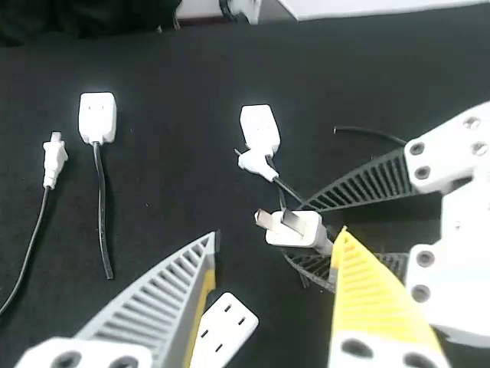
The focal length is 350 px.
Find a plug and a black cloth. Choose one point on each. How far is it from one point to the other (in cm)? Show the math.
Plug: pixel (97, 111), depth ~ 32.7 cm
Black cloth: pixel (396, 74), depth ~ 44.2 cm
Offset in the image plane ~ 33.9 cm
Depth offset = 44.2 - 32.7 = 11.5 cm
Total distance = sqrt(offset in the image plane**2 + depth offset**2) = sqrt(33.9**2 + 11.5**2) = 35.8 cm
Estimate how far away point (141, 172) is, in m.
0.312
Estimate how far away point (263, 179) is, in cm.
32.0
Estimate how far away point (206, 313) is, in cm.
22.5
